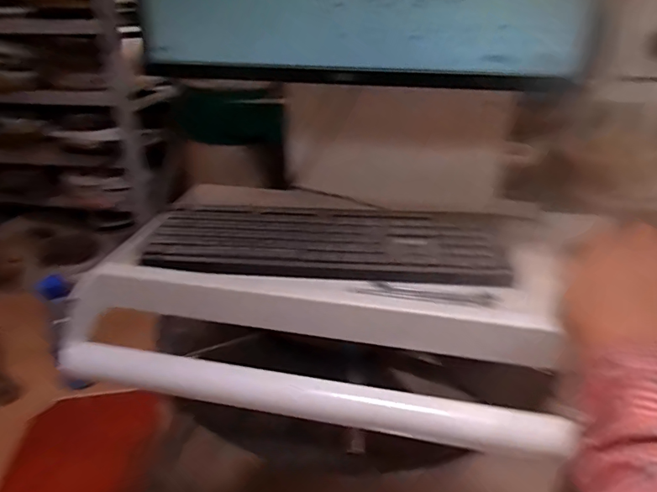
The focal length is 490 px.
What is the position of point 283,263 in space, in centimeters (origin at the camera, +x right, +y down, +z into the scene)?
(-5.2, 2.0, 56.0)

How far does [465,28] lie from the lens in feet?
1.670

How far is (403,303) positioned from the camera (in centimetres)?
50.9

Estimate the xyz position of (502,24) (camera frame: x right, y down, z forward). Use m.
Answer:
(0.177, -0.224, 0.495)

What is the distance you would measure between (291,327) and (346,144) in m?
0.282

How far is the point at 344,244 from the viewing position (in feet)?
1.903

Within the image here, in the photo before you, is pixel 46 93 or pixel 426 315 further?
pixel 46 93

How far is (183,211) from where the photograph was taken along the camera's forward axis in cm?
63.0

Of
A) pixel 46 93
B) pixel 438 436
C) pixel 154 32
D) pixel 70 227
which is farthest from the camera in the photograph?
pixel 70 227

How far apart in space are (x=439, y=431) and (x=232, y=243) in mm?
311

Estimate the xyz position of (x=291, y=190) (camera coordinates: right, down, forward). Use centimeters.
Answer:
(-5.4, -8.3, 72.2)

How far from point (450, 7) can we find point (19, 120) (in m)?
2.009

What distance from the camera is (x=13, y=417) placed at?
2.429ft

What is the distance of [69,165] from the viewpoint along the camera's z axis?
214.9 centimetres

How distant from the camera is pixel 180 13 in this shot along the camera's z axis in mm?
572

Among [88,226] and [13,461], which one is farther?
[88,226]

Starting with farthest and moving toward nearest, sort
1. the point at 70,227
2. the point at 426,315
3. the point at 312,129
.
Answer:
the point at 70,227 > the point at 312,129 > the point at 426,315

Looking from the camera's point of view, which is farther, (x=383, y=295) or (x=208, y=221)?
(x=208, y=221)

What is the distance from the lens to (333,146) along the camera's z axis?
2.227 ft

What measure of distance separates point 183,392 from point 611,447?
0.360 meters

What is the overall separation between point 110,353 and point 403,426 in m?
0.293

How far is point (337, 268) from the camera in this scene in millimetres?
557

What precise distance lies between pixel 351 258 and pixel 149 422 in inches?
17.65
